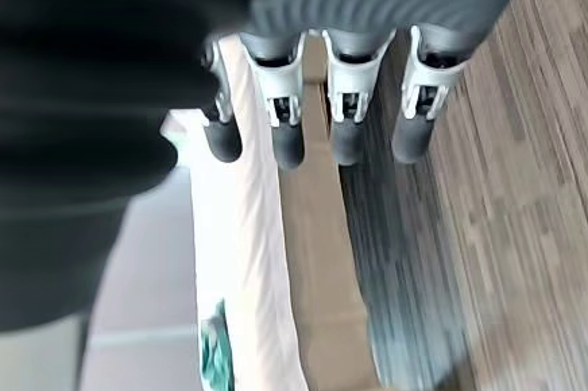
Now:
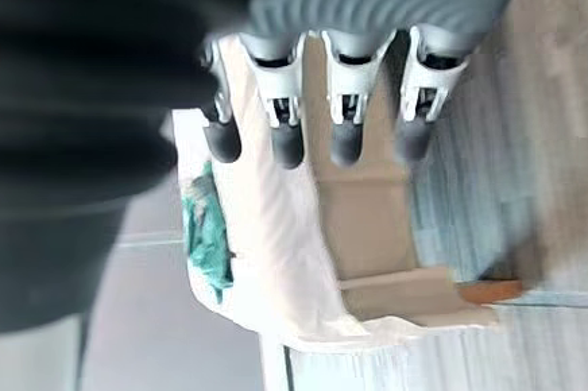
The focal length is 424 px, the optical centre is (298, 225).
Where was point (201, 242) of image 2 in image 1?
[213, 365]
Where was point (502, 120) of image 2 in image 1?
[441, 268]
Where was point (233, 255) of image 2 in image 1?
[236, 380]
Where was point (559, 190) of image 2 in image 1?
[480, 327]
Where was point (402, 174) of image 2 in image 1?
[365, 315]
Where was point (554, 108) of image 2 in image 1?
[472, 267]
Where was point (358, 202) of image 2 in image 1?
[330, 336]
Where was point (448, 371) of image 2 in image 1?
out of view
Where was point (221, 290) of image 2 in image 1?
out of view
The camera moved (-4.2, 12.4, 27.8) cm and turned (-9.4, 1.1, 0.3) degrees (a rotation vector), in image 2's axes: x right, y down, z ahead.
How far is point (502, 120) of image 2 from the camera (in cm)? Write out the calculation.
In image 1: (441, 268)
Lens distortion: small
With the camera's turn undone = (441, 268) rotated by (9.4, -1.1, -0.3) degrees = (432, 197)
Shift in y = 197 - 120 = 77 px
Pixels from centre = 197 - 225 = -28 px
Depth = (focal length * move down - pixels from centre * move ahead) / shift = (424 * 12.4 - (-28) * 27.8) / 77 = (5257.6 - (-778.4)) / 77 = 6036 / 77 = 78.4 cm
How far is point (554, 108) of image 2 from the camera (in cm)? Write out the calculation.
In image 1: (472, 267)
Lens distortion: small
With the camera's turn undone = (472, 267) rotated by (9.4, -1.1, -0.3) degrees = (462, 196)
Shift in x = 462 - 554 = -92 px
Pixels from centre = 462 - 298 = 164 px
Depth = (focal length * move right - pixels from centre * move ahead) / shift = (424 * (-4.2) - 164 * 27.8) / (-92) = (-1780.8 - 4559.2) / (-92) = -6340 / (-92) = 68.9 cm
